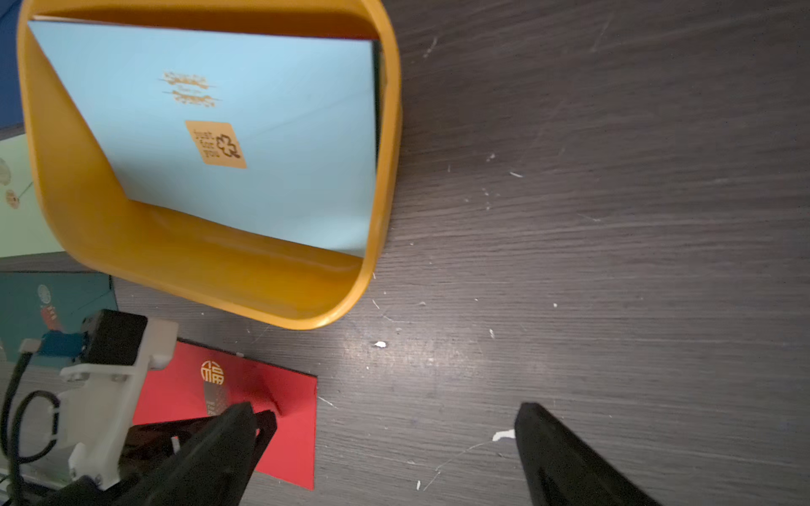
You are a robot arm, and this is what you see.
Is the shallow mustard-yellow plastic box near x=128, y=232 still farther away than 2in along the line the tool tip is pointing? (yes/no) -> Yes
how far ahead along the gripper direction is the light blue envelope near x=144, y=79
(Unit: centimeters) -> Roughly 11.8cm.
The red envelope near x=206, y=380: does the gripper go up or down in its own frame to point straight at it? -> Go down.
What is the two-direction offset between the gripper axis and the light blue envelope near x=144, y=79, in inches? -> Shift 5.5in left and 3.9in up.
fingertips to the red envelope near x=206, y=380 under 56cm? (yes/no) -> Yes
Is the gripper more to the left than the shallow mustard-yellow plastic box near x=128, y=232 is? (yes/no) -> No
